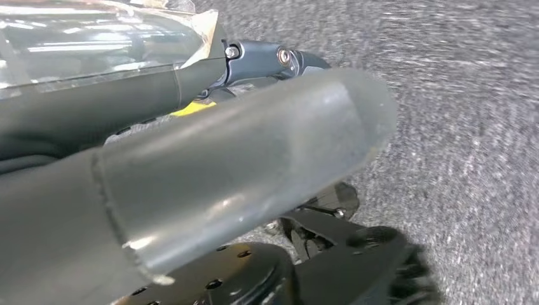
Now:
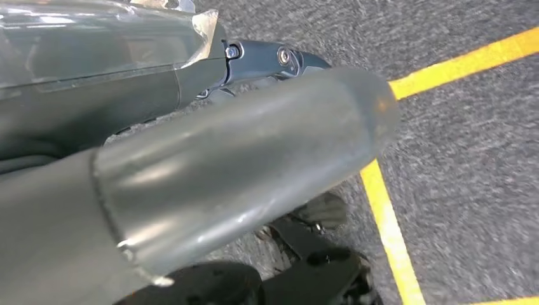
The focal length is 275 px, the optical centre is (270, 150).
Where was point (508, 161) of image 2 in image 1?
out of view
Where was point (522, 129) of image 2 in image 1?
out of view
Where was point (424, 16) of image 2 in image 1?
out of view
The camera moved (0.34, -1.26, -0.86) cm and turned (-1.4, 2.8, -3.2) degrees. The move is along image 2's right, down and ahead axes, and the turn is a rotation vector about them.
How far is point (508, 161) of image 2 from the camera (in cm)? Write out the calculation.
Same point in image 1: out of view, so can't triangulate
Depth ~ 21.5 cm
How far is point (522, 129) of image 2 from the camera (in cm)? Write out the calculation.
Same point in image 1: out of view, so can't triangulate
Depth ~ 21.3 cm
